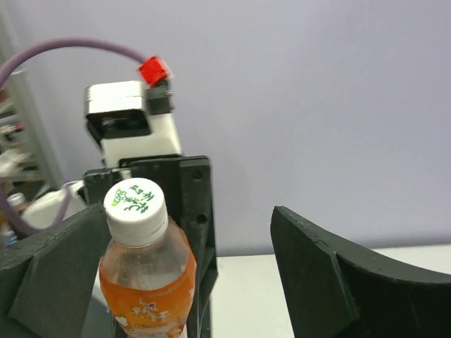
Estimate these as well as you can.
Hey, how wide's the cap seen at (133, 202)?
A. 3.0 inches B. 1.9 inches C. 1.1 inches D. 0.7 inches
=> C.
Find the distance between the orange bottle seen at (148, 263) and the cap seen at (133, 202).
A. 0.7 inches B. 1.4 inches C. 1.0 inches D. 0.5 inches
=> B.
Find the distance between the cap seen at (133, 202) and the camera.
A. 6.0 inches B. 2.0 inches C. 1.1 inches D. 3.5 inches
=> A.
Depth estimate for the orange bottle, please.
A. 13.3 inches B. 26.9 inches C. 3.2 inches D. 6.5 inches
=> D.
